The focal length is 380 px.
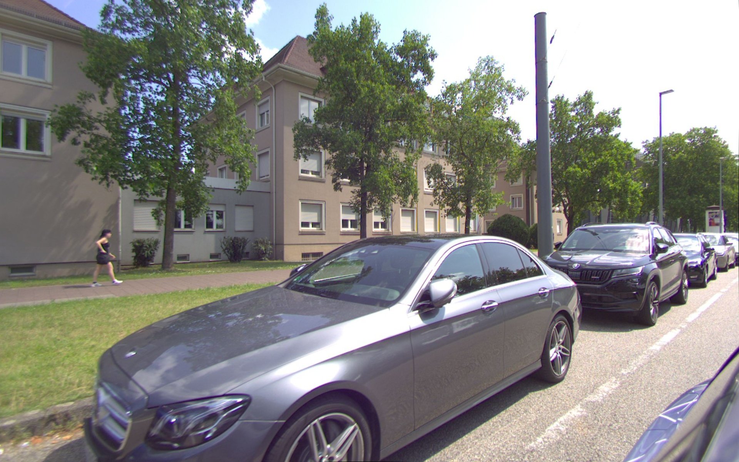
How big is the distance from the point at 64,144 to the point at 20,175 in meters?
1.97

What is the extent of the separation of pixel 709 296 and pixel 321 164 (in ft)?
73.0

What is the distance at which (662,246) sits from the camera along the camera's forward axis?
667cm

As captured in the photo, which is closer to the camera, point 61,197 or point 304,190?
point 61,197

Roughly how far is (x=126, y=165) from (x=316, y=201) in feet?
45.9

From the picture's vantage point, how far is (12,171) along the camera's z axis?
1510 cm

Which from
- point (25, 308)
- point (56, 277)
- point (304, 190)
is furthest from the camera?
point (304, 190)

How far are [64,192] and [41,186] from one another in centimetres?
78

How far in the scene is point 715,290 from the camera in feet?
31.2

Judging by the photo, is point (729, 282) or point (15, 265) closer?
point (729, 282)

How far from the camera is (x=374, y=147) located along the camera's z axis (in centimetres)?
1922

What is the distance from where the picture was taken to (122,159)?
13607 mm

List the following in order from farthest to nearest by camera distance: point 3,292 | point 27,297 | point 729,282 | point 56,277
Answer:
point 56,277, point 729,282, point 3,292, point 27,297

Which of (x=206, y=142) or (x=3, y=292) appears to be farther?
(x=206, y=142)

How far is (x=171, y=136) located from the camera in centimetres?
1470

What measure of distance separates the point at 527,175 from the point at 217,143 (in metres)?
37.1

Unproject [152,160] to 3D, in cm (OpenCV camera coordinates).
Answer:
(-752, -225, 1358)

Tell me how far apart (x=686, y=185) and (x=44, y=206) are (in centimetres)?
7660

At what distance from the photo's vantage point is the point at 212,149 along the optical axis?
14.7 meters

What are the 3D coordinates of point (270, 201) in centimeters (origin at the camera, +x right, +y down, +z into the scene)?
(-642, -162, 2618)

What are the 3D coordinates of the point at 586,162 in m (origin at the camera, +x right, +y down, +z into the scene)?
(22.32, -6.22, 38.37)

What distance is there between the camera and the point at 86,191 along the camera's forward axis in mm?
16690

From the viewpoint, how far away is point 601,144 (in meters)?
39.9
